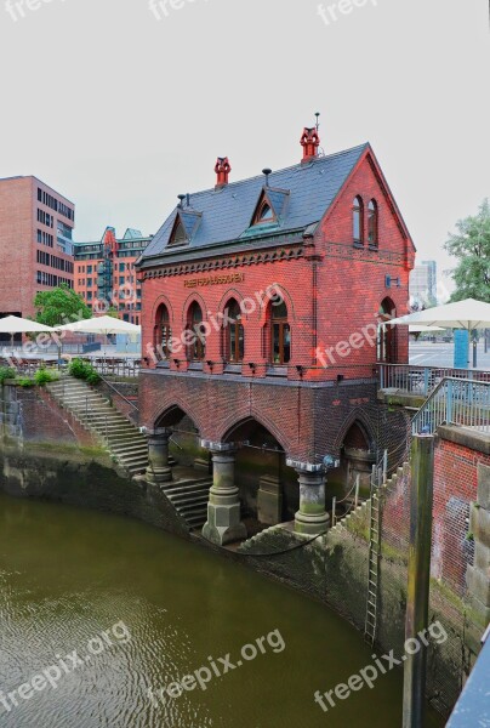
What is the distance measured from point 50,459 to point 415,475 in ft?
61.9

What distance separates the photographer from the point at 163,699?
11.3 metres

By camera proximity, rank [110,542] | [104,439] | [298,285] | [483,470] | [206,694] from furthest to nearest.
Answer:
[104,439], [110,542], [298,285], [206,694], [483,470]

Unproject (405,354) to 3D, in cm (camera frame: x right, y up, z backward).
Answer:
(516, 29, -1870)

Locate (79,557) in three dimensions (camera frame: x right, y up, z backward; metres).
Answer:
(-5.13, -5.99, -18.05)

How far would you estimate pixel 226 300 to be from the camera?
59.1ft

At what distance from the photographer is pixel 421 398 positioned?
15.1 metres

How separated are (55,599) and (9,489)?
10.8 metres

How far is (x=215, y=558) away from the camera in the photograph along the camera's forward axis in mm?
17641

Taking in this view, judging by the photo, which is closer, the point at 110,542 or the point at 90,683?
the point at 90,683

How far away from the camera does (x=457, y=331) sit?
782 inches

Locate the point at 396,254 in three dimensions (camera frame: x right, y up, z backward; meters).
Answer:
(4.64, 3.37, -17.91)

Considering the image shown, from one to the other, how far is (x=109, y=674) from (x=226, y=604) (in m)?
3.68

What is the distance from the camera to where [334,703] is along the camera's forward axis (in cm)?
1107

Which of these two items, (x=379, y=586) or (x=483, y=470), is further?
(x=379, y=586)

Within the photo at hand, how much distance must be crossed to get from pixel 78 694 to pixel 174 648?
230 cm

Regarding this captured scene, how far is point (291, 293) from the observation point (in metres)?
16.0

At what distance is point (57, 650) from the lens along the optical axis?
1293 cm

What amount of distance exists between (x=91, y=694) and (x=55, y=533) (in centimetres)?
960

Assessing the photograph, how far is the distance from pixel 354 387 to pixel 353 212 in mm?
5003

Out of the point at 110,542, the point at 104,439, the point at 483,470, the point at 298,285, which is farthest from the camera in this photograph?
the point at 104,439

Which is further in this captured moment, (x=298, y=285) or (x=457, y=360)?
(x=457, y=360)

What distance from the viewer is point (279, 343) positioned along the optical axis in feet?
55.2
